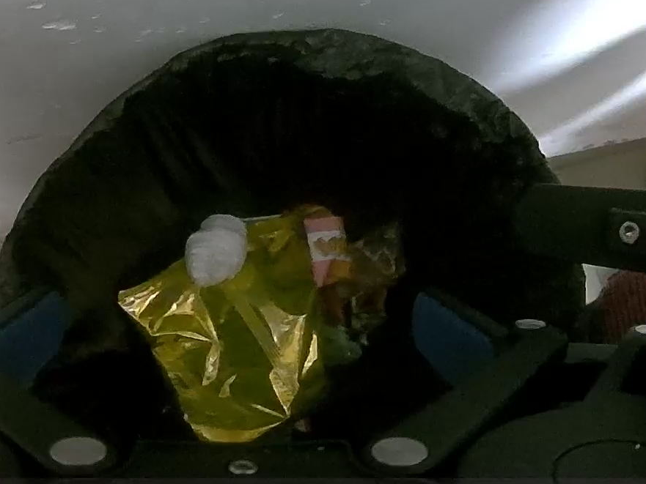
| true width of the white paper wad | 3.7 cm. |
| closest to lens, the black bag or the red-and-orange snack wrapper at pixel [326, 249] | The black bag. |
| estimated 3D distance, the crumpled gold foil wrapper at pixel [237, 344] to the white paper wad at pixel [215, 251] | 5.8 cm. |
